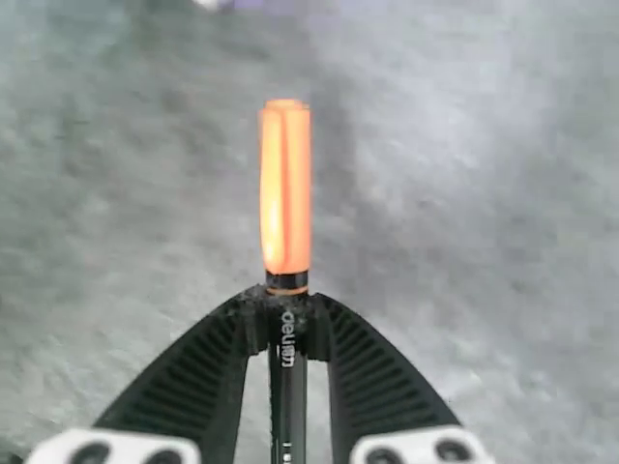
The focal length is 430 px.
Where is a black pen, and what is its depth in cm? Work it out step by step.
Position in the image: (286, 184)
Opposite edges: (266, 281), (308, 281)
Size in the image = 308 - 266 = 42 px
Real size ≈ 1.1 cm
Depth = focal length · real size / size in the image = 430 · 1.1 / 42 = 11.3 cm
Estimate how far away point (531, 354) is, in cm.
15.6
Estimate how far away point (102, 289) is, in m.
0.147
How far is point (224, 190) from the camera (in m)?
0.137
